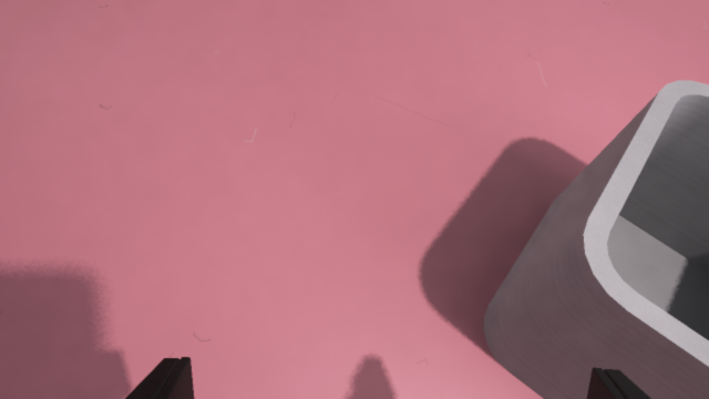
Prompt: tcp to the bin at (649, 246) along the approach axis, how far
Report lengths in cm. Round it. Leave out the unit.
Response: 13

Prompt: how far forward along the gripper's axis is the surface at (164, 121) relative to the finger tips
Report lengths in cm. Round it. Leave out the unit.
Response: 14

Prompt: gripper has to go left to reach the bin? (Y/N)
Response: N.

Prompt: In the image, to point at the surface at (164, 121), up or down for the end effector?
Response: up

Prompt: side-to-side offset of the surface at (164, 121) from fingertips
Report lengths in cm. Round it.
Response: 10 left

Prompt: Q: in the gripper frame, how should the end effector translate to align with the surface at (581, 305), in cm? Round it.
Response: 6 right; 0 up

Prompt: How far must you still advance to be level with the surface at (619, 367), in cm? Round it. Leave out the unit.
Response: 4

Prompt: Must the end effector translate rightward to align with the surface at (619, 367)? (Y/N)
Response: Y.

